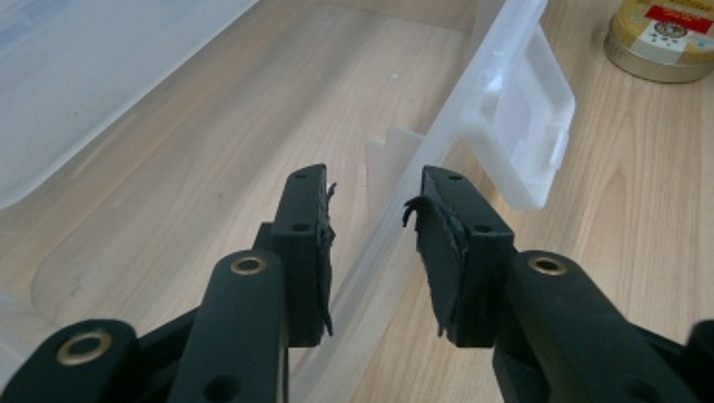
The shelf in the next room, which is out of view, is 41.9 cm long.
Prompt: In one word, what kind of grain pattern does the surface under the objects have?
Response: Wood

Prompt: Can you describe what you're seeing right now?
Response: My two dark gripper fingers are on either side of the edge of a clear plastic container on a light wooden surface, with a gold tin at the top right.

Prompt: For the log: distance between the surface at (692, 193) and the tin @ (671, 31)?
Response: about 0.12 m

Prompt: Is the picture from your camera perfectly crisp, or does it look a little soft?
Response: It looks a little soft, with fine details slightly blurred.

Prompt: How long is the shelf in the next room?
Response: The shelf in the next room is 41.9 cm long.

